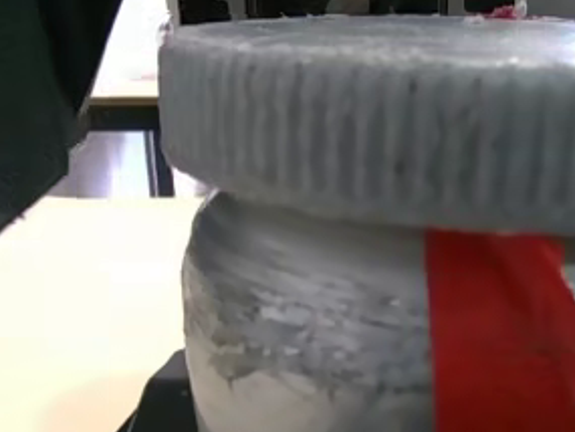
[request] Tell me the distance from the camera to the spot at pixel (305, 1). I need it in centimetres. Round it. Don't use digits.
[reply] Thirteen centimetres.
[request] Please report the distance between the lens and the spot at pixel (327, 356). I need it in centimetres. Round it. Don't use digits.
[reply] Six centimetres.
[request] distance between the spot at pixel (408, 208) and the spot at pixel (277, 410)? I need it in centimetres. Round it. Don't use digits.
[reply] Two centimetres.
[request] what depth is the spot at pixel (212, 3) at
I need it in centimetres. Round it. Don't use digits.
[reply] Twelve centimetres.
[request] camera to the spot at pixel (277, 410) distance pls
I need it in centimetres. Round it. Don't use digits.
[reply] Six centimetres.
